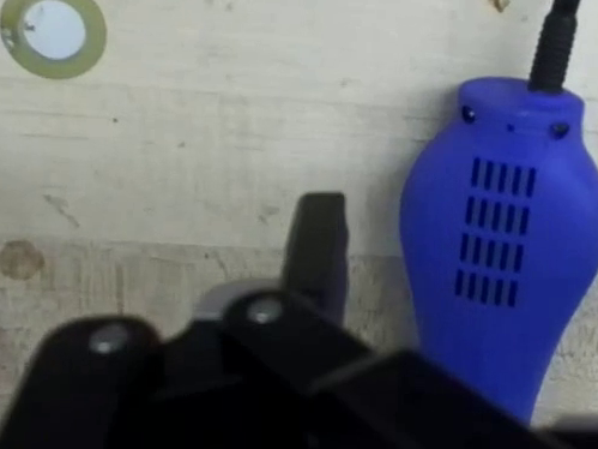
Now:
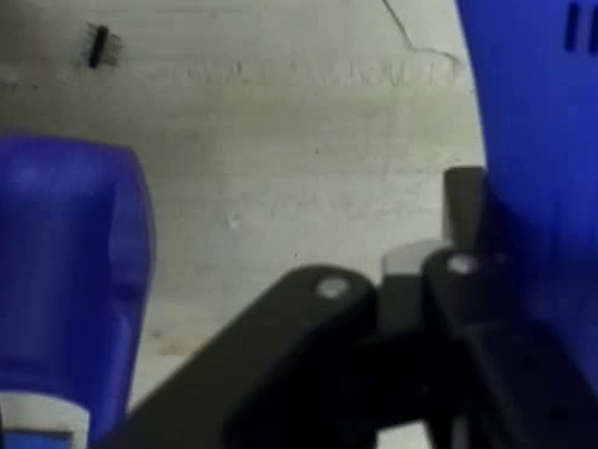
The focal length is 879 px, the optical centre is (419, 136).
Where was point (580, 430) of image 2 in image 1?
on the gripper
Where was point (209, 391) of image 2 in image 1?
on the gripper
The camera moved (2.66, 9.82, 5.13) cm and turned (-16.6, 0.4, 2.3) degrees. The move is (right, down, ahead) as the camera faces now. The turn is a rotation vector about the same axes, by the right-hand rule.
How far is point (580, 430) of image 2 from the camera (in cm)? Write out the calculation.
In image 1: it moves with the camera, so can't triangulate
Depth by eye ≈ 8.7 cm
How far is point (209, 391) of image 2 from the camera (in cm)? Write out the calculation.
In image 1: it moves with the camera, so can't triangulate
Depth by eye ≈ 9.8 cm
